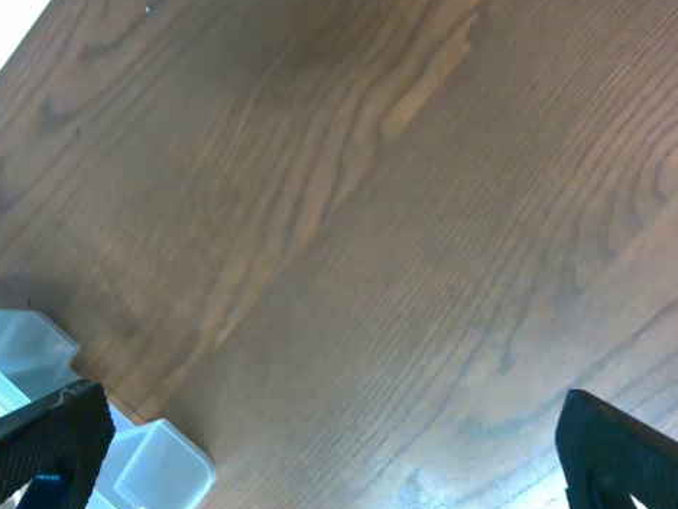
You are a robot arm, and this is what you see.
### I'd like the distance from the camera to the spot at pixel (492, 100). (Unit: m) Number only.
0.357

### Is the gap between the camera and the spot at pixel (551, 444) smaller than 0.17 m? Yes or no?
no

### Need depth of the spot at pixel (70, 28) from the camera. (Unit: m) Number only.
0.436

### Is the spot at pixel (467, 300) nearer than 0.2 m to the camera or not? Yes or no?
no

### If I'm looking through this camera, how far away is the spot at pixel (243, 68), in m? Number only.
0.399

### depth check: the spot at pixel (55, 77) vs the spot at pixel (495, 409), which is farther
spot at pixel (55, 77)

